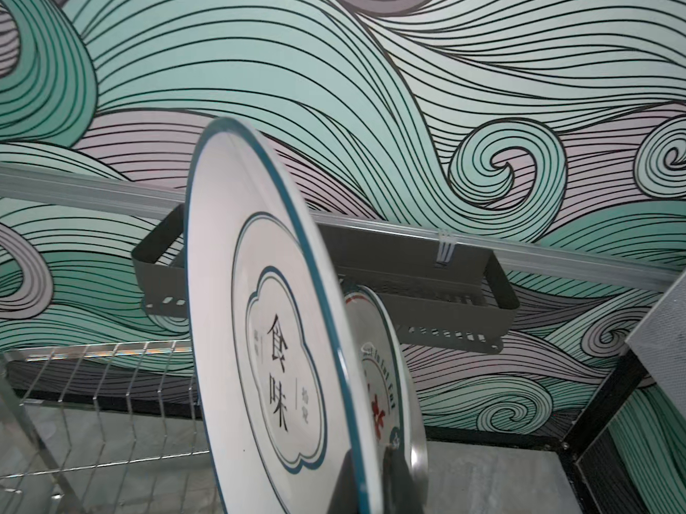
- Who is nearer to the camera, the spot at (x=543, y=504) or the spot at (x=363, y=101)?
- The spot at (x=363, y=101)
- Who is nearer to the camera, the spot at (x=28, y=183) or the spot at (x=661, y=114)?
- The spot at (x=661, y=114)
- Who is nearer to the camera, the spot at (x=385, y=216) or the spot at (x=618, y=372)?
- The spot at (x=385, y=216)
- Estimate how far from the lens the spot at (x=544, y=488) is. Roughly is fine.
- About 58 cm
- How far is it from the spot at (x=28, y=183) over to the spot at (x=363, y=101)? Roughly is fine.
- About 41 cm
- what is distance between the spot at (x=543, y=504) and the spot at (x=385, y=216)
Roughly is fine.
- About 54 cm
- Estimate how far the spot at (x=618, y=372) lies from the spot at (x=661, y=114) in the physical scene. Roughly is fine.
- About 42 cm
